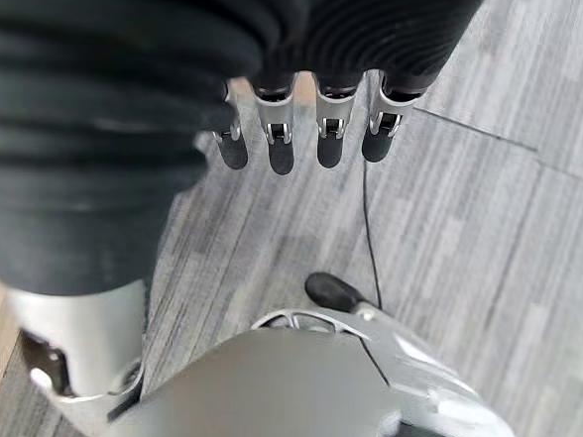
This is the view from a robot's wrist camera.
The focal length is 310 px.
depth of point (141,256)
0.069 meters.
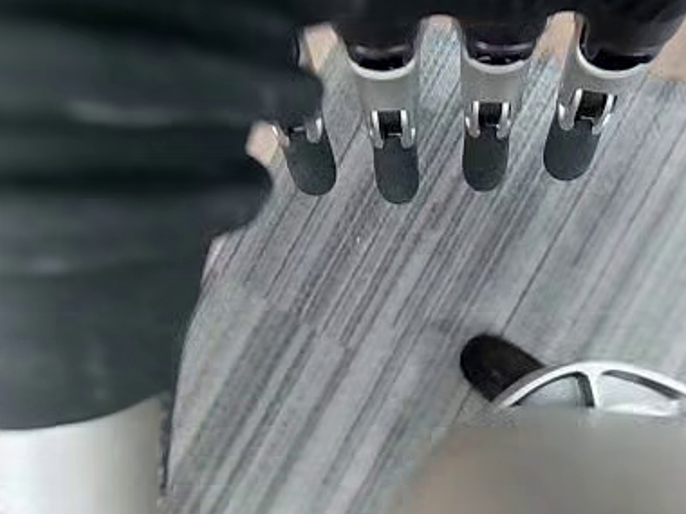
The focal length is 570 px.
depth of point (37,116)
0.052 meters.
